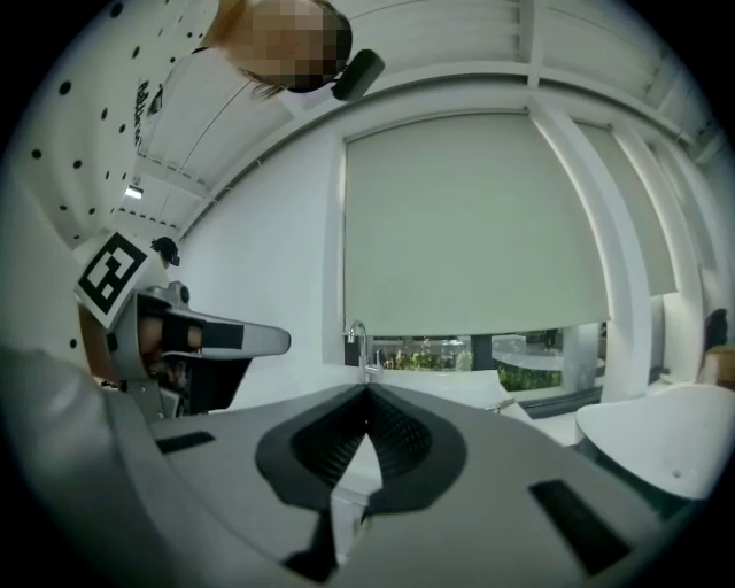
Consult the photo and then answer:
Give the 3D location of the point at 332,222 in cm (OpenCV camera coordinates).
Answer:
(-21.7, -45.1, 98.3)

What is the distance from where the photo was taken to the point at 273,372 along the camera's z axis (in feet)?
2.38

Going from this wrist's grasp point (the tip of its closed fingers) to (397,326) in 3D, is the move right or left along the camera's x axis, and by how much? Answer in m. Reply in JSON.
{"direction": "right", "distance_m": 0.157}

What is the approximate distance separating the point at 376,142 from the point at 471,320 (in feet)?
4.60

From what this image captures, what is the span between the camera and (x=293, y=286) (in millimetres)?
946

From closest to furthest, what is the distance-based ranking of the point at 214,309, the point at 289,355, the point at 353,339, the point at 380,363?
the point at 353,339 → the point at 380,363 → the point at 289,355 → the point at 214,309

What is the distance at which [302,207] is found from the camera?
3.313 ft

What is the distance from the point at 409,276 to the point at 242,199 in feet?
6.00

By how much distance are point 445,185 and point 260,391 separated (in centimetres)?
133.8

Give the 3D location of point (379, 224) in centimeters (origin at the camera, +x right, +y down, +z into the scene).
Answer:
(6.5, -42.8, 97.6)

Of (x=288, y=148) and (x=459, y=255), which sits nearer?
(x=459, y=255)

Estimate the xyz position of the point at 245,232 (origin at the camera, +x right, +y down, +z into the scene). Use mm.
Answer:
(-1071, -561, 1270)

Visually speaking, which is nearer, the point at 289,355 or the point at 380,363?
the point at 380,363

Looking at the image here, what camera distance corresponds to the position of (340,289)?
1.01 m

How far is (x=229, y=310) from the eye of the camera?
1.23 m

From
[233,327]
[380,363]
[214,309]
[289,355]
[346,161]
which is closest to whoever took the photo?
[233,327]

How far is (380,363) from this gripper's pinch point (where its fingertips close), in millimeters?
581

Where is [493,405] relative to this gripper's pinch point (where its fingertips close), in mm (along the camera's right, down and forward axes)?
(320, 221, 231)

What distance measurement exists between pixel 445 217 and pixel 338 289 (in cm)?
72.0

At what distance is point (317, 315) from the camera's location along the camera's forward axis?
0.86 m

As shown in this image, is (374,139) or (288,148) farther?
(288,148)

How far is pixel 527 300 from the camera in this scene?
64.7 centimetres

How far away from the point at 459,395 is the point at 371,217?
1004mm

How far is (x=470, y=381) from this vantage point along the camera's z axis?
0.54 metres

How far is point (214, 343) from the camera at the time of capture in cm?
10.3

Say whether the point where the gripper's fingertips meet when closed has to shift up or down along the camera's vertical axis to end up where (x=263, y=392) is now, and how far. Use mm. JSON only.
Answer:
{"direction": "down", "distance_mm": 298}

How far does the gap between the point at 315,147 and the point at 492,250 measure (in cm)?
143.5
